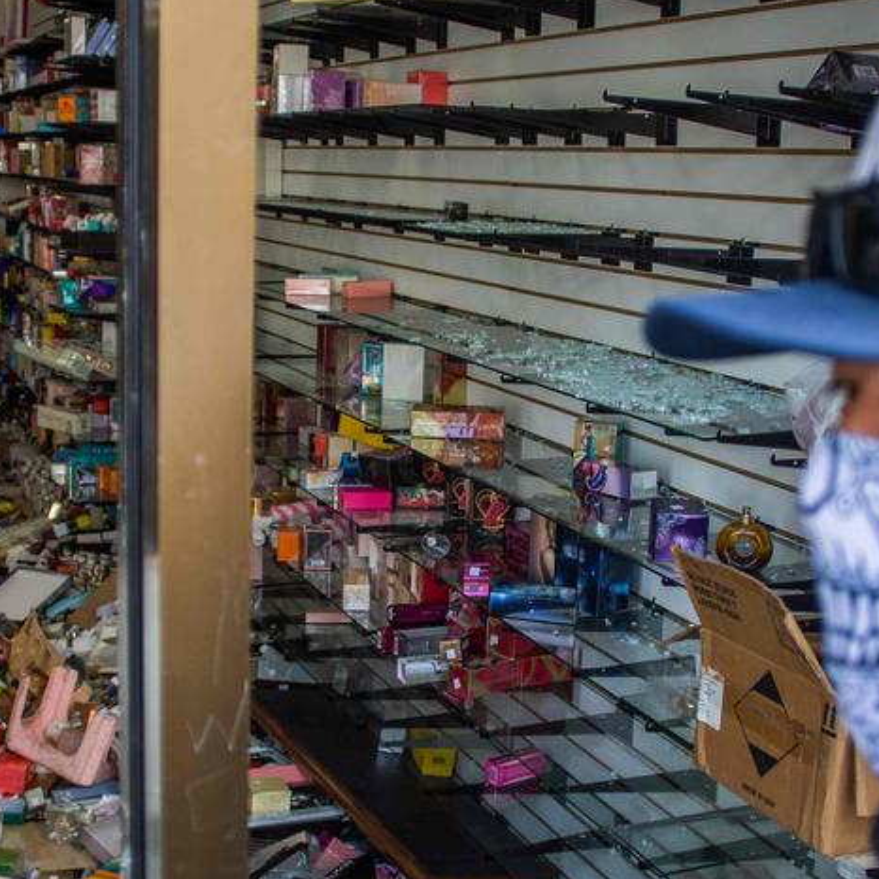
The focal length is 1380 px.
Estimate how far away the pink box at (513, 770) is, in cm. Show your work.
Opposite edges: (481, 776), (546, 765)
Physical size ≈ 17.6 cm
Size in the image = √((546 − 481)² + (776 − 765)²) = 66 px
Depth = focal length × physical size / size in the image = 1380 × 17.6 / 66 = 368.0 cm
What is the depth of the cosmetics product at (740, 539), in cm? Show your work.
Opposite edges: (745, 510), (746, 573)
Physical size ≈ 11.8 cm
Size in the image = √((746 − 745)² + (573 − 510)²) = 63 px
Depth = focal length × physical size / size in the image = 1380 × 11.8 / 63 = 258.5 cm
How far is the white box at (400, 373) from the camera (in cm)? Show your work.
Opposite edges: (403, 343), (403, 403)
Physical size ≈ 18.0 cm
Size in the image = 403 − 343 = 60 px
Depth = focal length × physical size / size in the image = 1380 × 18.0 / 60 = 414.0 cm
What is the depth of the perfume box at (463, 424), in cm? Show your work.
Opposite edges: (410, 421), (505, 425)
Physical size ≈ 25.8 cm
Size in the image = √((505 − 410)² + (425 − 421)²) = 95 px
Depth = focal length × physical size / size in the image = 1380 × 25.8 / 95 = 374.8 cm
